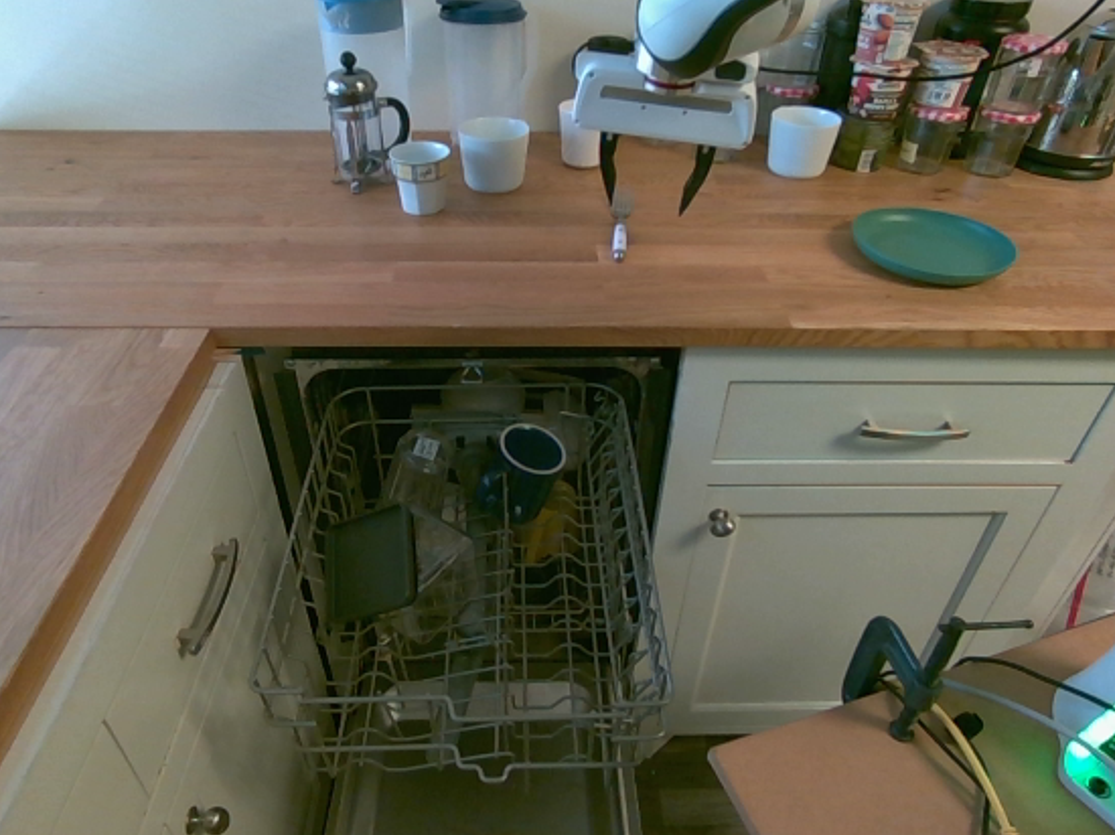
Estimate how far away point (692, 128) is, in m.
0.877
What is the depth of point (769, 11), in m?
0.682
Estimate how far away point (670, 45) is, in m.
0.678
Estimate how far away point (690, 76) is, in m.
0.700
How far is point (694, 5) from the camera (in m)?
0.648
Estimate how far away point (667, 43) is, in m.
0.678
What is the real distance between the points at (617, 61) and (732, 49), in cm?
19.3
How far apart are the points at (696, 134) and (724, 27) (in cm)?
23.7
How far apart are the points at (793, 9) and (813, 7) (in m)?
0.029
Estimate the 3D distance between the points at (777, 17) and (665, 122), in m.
0.197
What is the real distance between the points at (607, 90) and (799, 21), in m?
0.216
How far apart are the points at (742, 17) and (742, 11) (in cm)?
0.7
